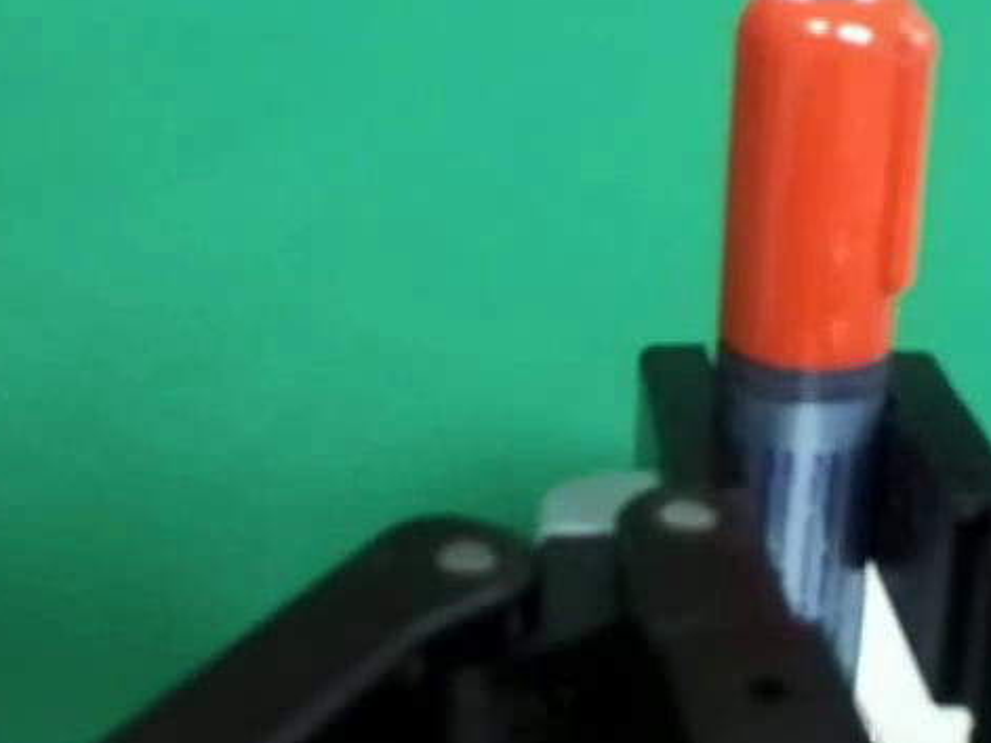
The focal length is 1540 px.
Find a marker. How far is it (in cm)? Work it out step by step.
Position in the image: (836, 34)
Edge pixels: (720, 310), (893, 326)
Size in the image = √((893 - 720)² + (326 - 310)²) = 174 px
Physical size ≈ 1.7 cm
Depth = focal length · physical size / size in the image = 1540 · 1.7 / 174 = 15.0 cm
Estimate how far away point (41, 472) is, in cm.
34.4
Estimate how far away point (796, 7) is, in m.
0.14
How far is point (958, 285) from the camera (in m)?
0.40
